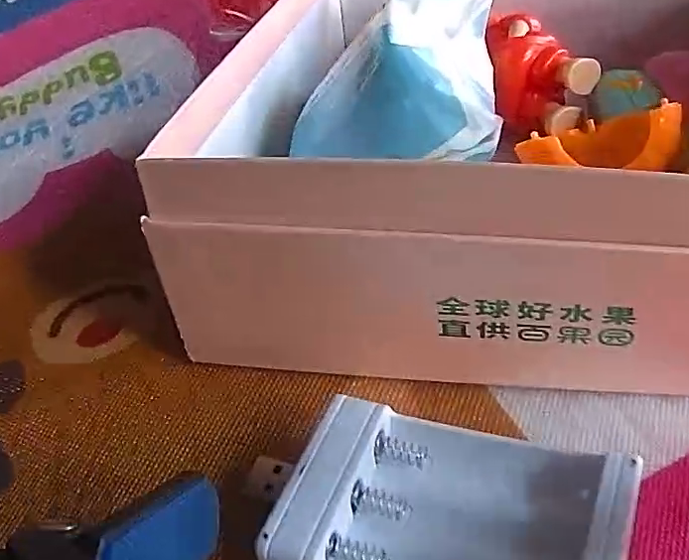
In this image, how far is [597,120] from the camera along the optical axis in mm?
265

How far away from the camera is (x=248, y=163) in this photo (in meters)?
0.170

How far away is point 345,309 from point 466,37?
0.118 metres

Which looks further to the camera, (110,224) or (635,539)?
(110,224)

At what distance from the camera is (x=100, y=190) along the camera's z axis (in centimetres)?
31.1

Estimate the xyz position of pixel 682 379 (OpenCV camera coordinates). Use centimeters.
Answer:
(8.8, 2.6, 17.8)

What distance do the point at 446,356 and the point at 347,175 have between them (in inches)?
2.26

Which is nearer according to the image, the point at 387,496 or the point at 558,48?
the point at 387,496

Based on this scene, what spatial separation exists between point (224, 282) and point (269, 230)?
24 mm

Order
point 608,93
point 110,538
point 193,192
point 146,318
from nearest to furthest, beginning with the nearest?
point 110,538 → point 193,192 → point 146,318 → point 608,93

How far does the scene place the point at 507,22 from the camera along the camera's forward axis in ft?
0.905

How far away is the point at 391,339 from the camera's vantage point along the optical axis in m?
0.192

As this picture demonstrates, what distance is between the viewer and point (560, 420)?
18.4cm

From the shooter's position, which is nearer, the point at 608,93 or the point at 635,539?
the point at 635,539

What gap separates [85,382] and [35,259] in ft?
0.268

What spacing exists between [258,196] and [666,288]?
9.8 cm

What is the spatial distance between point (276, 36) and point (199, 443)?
0.148 meters

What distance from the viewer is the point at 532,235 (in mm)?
162

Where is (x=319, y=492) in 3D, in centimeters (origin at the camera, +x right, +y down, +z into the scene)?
(-0.6, 4.6, 15.7)

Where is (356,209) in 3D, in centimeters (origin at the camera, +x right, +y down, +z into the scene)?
(0.3, -1.6, 17.0)

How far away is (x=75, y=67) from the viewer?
393mm

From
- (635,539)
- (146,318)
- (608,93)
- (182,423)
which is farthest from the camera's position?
(608,93)

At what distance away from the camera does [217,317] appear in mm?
202
